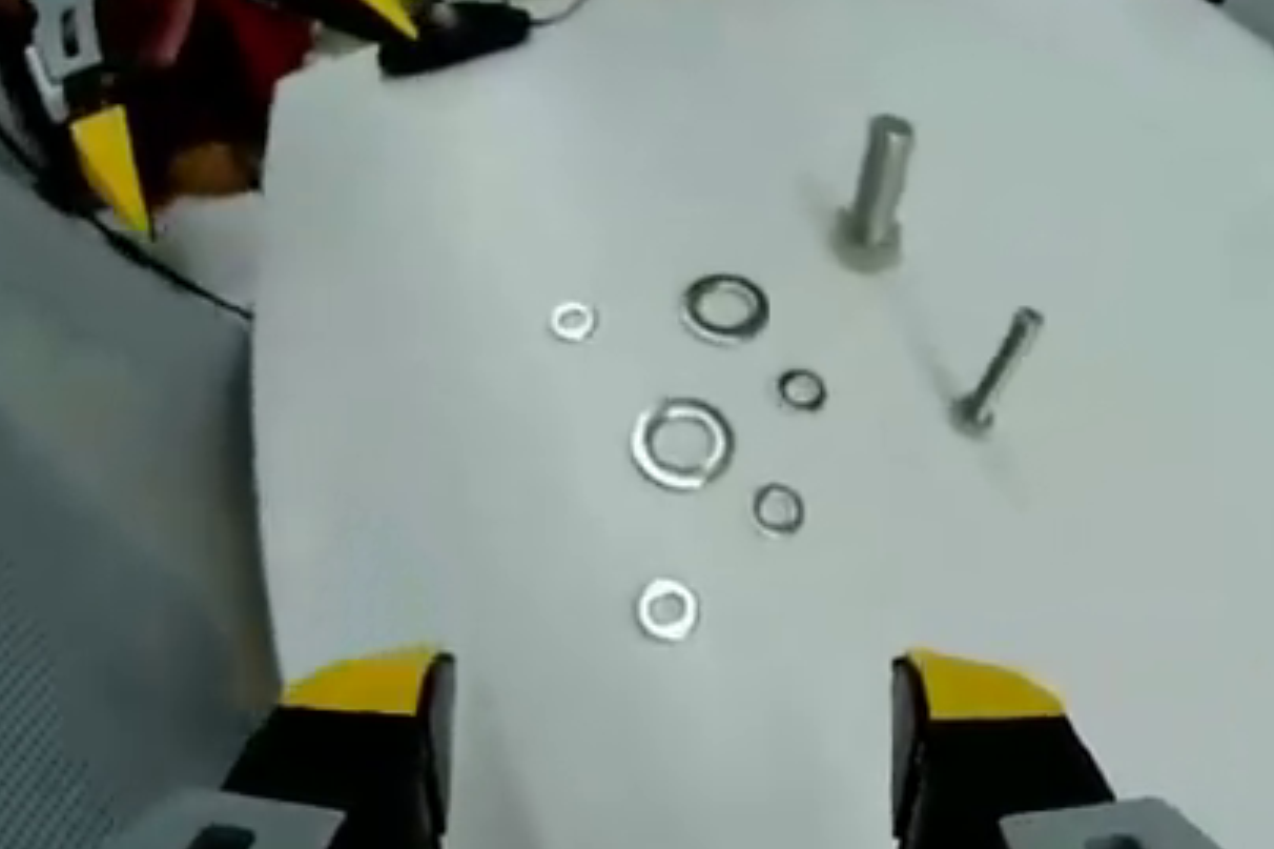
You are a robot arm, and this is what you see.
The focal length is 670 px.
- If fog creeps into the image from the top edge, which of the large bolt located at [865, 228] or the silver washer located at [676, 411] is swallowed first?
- The large bolt
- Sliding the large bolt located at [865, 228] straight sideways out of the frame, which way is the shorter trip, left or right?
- Right
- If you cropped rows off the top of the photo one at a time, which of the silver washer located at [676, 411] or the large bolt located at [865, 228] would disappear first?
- The large bolt
